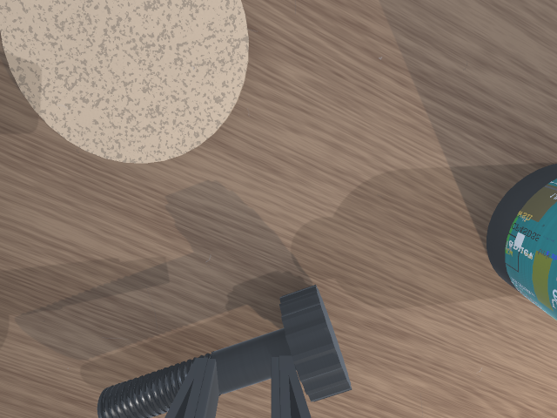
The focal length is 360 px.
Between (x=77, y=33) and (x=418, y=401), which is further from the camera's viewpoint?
(x=418, y=401)

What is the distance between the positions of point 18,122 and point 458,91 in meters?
0.195

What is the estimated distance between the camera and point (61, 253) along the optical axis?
177 millimetres

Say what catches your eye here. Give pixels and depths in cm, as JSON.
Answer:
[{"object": "bolt", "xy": [247, 362], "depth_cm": 16.0}, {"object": "coaster", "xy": [129, 70], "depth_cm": 15.0}]

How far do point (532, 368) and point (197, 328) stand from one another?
191 millimetres

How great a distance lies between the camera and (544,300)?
0.149 metres

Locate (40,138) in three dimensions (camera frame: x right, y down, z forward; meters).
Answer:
(-0.106, -0.032, 0.160)

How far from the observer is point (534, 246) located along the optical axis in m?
0.148

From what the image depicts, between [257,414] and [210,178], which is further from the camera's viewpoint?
[257,414]

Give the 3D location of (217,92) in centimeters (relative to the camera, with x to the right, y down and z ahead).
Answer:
(-2.6, -5.0, 15.3)

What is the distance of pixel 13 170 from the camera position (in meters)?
0.164

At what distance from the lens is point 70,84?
15.1 cm

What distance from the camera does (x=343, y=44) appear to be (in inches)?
6.03

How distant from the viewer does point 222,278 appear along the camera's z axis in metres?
0.183

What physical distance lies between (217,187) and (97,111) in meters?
0.060

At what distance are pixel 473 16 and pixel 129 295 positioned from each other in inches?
8.10

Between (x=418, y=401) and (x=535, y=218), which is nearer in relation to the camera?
(x=535, y=218)

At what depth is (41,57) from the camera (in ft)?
0.483
